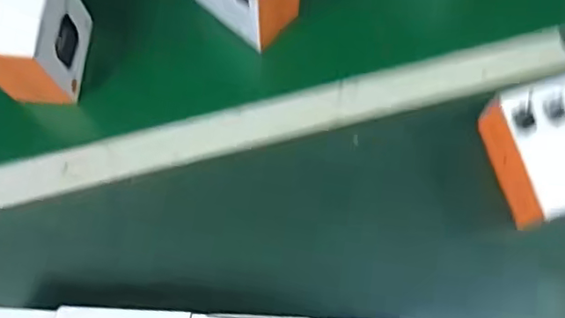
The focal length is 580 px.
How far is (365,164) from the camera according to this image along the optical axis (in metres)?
0.602

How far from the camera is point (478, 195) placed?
1.917 ft

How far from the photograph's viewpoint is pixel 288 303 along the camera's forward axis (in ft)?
1.957

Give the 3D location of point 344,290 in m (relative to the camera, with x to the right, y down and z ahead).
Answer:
(0.066, 0.136, 0.603)

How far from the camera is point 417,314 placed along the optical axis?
59.5cm

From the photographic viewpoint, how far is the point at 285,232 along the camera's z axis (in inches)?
23.48

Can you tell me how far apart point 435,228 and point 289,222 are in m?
0.151

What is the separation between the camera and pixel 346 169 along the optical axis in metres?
0.601

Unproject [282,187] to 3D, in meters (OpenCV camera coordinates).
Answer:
(0.001, 0.029, 0.593)

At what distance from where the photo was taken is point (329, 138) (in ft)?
1.948

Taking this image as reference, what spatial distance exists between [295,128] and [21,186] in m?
0.269

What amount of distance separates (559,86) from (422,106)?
130mm

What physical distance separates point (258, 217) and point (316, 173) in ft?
0.244

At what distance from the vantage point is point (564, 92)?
1.707 ft

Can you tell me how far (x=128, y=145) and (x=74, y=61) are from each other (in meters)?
0.098

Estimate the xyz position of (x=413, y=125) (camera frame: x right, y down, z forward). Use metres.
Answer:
(0.136, -0.035, 0.596)

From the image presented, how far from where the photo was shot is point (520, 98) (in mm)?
518

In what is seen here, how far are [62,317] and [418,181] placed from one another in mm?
357
